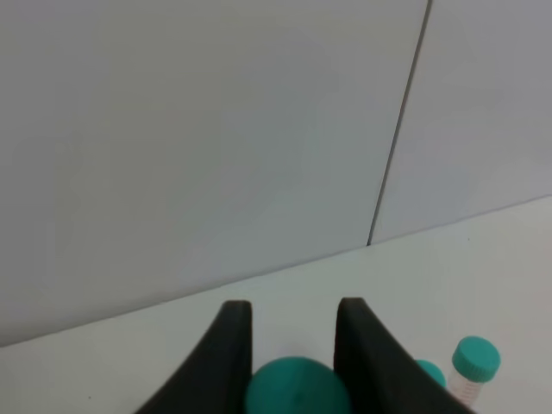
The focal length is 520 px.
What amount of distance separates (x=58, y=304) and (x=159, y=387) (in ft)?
0.347

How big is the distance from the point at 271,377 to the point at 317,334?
36.0 centimetres

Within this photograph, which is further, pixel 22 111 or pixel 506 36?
pixel 506 36

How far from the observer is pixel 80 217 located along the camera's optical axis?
379 mm

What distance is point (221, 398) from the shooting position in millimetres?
82

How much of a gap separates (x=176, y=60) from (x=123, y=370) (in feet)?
0.760

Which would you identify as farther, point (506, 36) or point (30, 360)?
point (506, 36)

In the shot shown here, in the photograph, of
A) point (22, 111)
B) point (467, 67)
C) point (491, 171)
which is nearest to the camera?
point (22, 111)

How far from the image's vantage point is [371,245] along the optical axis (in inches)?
22.76

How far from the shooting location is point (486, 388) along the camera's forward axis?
0.422 m

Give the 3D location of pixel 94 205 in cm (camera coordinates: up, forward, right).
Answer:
(0.3, 37.9, -13.5)

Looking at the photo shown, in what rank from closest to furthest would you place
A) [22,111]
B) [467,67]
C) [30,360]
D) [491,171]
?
[22,111]
[30,360]
[467,67]
[491,171]

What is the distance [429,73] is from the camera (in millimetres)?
467

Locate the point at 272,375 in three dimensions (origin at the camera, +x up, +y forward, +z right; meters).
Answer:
(-0.033, 0.105, -0.002)

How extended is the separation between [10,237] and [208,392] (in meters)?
0.328

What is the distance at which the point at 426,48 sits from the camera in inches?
17.63

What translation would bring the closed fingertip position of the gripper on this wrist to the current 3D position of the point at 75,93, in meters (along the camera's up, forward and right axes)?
(0.102, 0.202, -0.130)

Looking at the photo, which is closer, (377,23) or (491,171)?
(377,23)

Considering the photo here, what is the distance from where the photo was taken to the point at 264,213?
468mm

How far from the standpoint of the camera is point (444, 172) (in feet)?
1.850

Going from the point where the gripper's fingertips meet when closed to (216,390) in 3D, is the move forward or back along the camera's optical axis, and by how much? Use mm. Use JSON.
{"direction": "back", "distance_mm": 40}

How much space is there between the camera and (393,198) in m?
0.548

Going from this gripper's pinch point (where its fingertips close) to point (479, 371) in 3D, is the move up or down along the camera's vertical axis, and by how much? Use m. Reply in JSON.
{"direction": "down", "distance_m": 0.051}

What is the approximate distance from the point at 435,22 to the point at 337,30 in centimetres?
9.7

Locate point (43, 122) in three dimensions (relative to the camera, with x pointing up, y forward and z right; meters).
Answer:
(0.054, 0.327, -0.147)

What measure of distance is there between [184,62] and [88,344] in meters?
0.232

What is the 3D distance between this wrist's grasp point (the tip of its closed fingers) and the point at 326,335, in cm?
34.2
